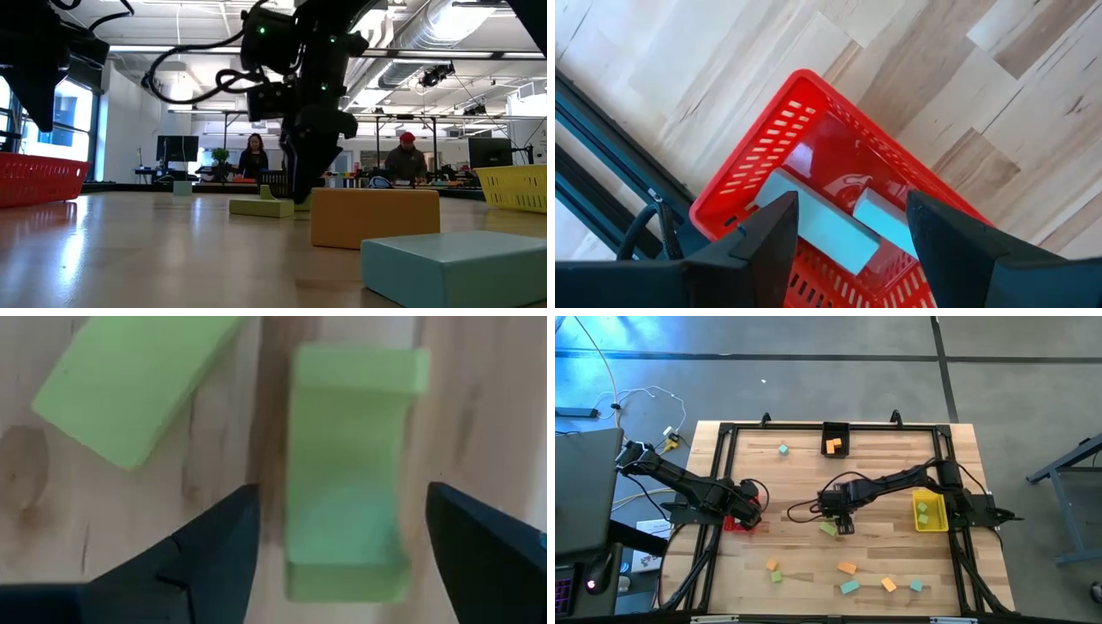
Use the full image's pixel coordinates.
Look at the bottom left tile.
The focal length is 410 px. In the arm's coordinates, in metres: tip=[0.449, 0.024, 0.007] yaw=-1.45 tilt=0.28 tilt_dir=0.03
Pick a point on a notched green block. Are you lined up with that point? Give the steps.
Notched green block: pixel (348, 466)
Where the gripper would land: (349, 500)
Error right in the image ≈ -0.001 m
Error up in the image ≈ 0.010 m
Image right, in the arm's axes = (cos(yaw), sin(yaw)) = (cos(-1.45), sin(-1.45)) = (0.121, -0.993)
Image up, in the arm's axes = (-sin(yaw), cos(yaw)) = (0.993, 0.121)
Move = error right × image right + error up × image up = -0.001 × (0.121, -0.993) + 0.010 × (0.993, 0.121) = (0.010, 0.002) m
Goal = tip + move = (0.449, 0.024) + (0.010, 0.002) = (0.459, 0.026) m
Length of the move = √(0.010² + 0.002²) = 0.010 m
Lined up (within 0.02 m)? 0.010 < 0.02, so yes
